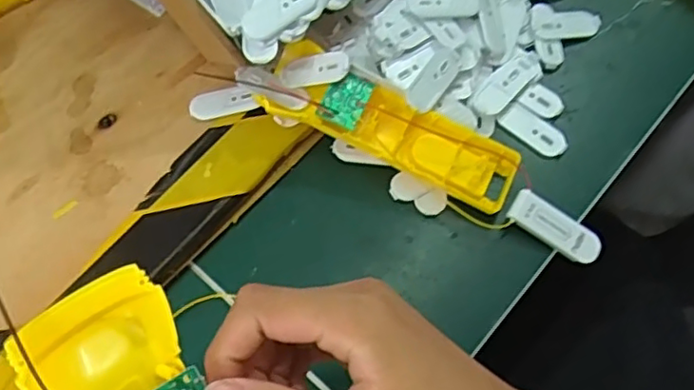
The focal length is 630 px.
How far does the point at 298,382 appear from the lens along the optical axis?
0.273 meters

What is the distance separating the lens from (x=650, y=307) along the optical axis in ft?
1.923

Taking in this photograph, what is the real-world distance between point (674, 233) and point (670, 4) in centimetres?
63.6

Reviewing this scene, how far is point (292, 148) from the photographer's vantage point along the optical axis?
402mm

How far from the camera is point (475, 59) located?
40.2 centimetres

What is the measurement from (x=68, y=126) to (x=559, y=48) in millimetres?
327

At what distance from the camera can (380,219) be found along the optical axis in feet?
1.277

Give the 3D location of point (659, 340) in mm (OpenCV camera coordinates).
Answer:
(278, 129, 561)

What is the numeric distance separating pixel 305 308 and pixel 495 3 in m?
0.276

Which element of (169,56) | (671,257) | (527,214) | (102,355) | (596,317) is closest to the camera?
(102,355)

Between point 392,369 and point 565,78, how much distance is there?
27.3 centimetres

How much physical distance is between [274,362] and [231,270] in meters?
0.128

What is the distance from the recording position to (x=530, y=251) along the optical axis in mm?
382

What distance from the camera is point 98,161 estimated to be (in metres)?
0.399

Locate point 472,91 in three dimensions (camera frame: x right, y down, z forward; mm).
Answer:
(80, -66, 403)

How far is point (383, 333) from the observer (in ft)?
0.748

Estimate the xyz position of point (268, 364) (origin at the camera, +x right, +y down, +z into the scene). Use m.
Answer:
(-0.032, 0.069, 0.258)

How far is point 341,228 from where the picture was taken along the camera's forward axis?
390 mm

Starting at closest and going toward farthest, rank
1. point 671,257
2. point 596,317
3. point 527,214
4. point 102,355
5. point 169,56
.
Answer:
point 102,355 → point 527,214 → point 169,56 → point 596,317 → point 671,257

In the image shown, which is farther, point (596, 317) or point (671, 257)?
point (671, 257)

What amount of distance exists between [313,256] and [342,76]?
0.362 ft

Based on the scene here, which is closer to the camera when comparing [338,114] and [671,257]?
[338,114]

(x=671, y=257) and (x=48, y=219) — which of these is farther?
(x=671, y=257)
